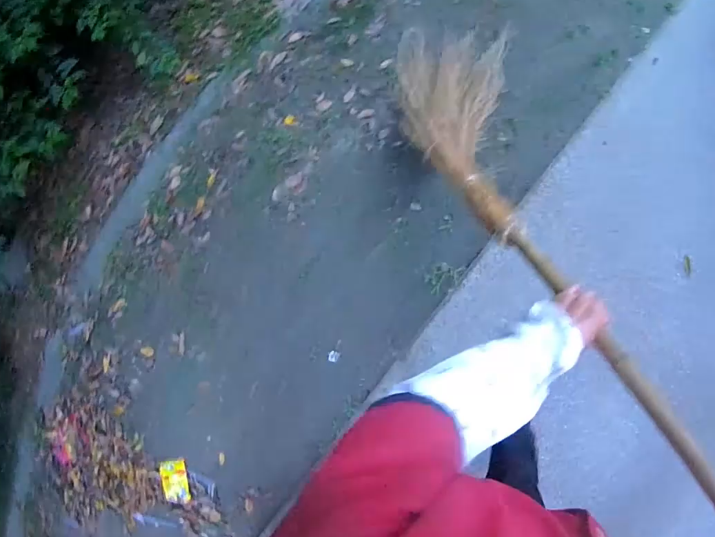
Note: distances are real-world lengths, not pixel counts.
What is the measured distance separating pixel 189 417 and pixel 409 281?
950mm

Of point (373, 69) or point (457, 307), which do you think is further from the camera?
point (373, 69)

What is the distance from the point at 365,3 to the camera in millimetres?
1500

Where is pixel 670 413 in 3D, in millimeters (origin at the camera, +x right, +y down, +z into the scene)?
(1069, 496, 1114)

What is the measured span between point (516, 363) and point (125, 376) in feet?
5.13

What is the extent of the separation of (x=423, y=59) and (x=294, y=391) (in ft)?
3.92

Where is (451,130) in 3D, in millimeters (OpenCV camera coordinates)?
(238, -374, 1081)

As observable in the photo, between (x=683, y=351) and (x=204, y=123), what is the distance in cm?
189.5

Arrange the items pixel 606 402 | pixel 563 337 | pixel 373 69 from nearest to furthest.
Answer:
pixel 563 337, pixel 606 402, pixel 373 69

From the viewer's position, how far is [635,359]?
1.10 meters

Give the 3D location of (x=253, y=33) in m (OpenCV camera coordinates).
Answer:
(-0.458, -0.924, 1.477)

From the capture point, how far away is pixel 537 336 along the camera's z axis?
1.462 ft

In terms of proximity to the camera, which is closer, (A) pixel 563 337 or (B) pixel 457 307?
(A) pixel 563 337

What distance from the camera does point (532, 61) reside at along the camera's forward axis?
1.36m

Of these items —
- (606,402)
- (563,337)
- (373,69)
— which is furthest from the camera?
(373,69)

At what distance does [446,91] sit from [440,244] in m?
0.49

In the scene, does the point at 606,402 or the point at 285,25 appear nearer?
the point at 606,402

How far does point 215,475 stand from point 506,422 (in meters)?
1.37

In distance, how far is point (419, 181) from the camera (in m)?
1.35

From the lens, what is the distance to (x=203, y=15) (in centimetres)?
147.7

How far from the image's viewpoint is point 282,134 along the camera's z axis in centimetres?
143.6

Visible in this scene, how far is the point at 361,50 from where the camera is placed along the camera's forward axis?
144.1 centimetres

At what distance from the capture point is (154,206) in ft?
4.84
